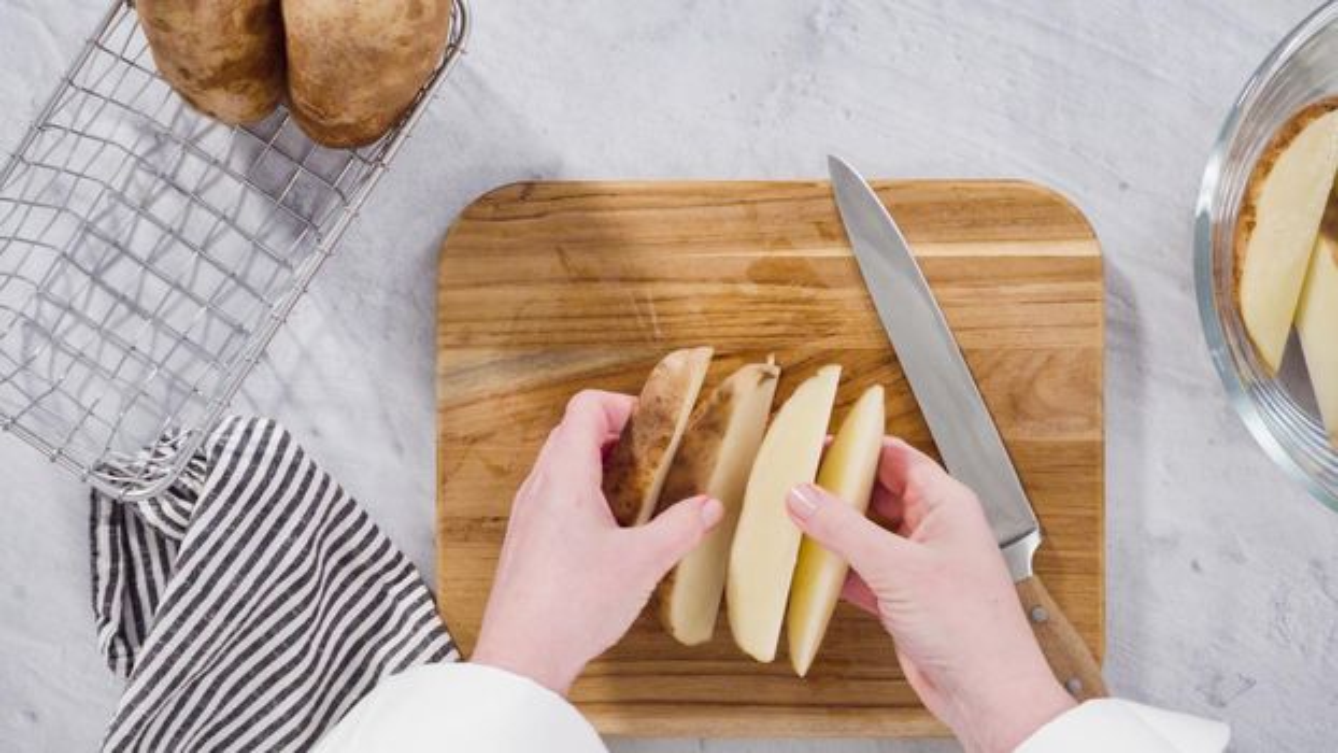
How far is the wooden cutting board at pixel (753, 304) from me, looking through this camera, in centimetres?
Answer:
roughly 89.9 cm
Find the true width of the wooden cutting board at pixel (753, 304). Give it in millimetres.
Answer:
roughly 305 mm
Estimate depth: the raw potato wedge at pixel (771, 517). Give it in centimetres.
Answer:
roughly 83.8 cm
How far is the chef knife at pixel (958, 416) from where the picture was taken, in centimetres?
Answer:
roughly 88.9 cm
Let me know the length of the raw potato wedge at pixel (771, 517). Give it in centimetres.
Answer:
roughly 12.9 cm
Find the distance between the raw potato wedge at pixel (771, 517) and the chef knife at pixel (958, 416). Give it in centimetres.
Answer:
roughly 11.0 cm
